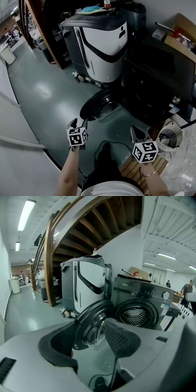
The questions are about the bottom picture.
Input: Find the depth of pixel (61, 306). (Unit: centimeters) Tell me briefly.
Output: The depth of pixel (61, 306) is 149.0cm.
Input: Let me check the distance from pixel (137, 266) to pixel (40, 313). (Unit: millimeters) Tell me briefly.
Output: Pixel (137, 266) and pixel (40, 313) sit about 3087mm from each other.
